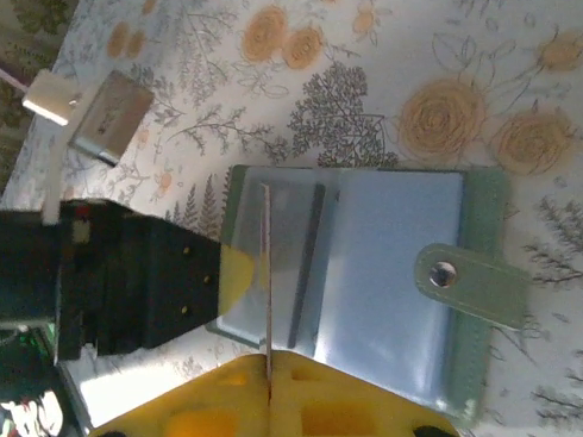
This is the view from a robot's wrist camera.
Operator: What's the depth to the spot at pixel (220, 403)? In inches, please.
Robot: It's about 2.8 inches away.
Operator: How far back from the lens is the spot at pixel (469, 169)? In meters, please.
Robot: 0.206 meters or so.
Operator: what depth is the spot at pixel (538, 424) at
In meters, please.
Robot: The spot at pixel (538, 424) sits about 0.176 meters away.
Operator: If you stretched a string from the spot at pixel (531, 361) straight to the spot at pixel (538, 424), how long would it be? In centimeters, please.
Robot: Approximately 2.2 centimeters.
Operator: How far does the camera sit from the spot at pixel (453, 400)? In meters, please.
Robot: Around 0.189 meters.
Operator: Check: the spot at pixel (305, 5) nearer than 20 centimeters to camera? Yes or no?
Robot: No.
